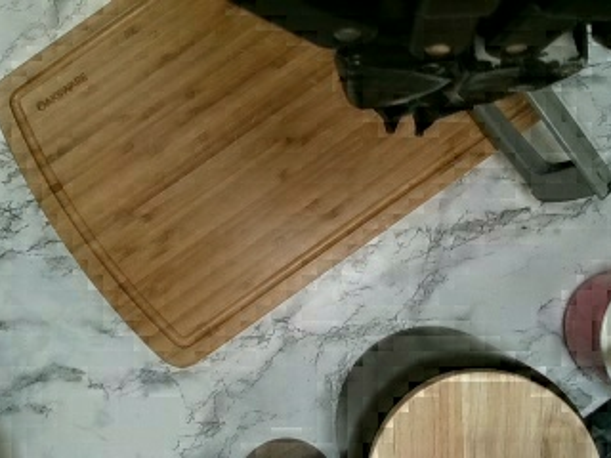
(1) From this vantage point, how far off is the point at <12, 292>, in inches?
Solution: 20.0 inches
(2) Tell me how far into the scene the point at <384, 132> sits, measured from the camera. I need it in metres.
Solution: 0.499 metres
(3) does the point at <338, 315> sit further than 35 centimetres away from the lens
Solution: Yes
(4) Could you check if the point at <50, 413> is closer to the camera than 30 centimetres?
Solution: No
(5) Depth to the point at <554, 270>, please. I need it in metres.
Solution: 0.512 metres
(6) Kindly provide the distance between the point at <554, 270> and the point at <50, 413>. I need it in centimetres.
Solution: 45.0 centimetres
